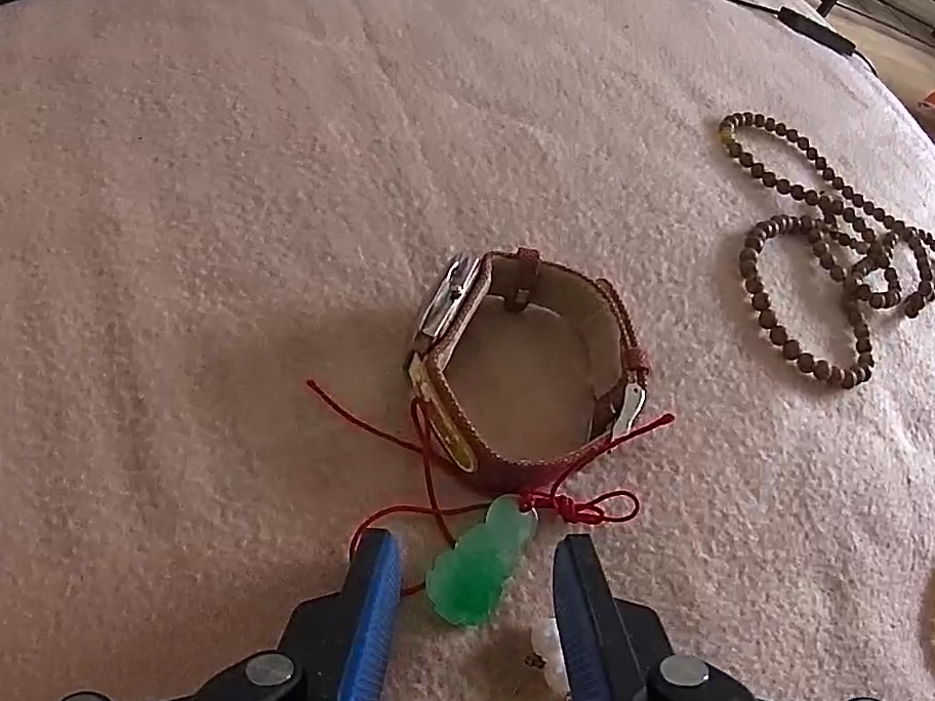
Operator: the spot where the red-strapped watch @ (522, 369) is: what camera-relative move (left/right, up/down, forward/back) gets the green jade pendant @ (478, 573) there?
Robot: right by 1.1 centimeters, then up by 4.3 centimeters, then forward by 3.2 centimeters
Operator: Is the width of the green jade pendant @ (478, 573) greater than 2.5 centimeters? Answer yes or no.
Robot: no
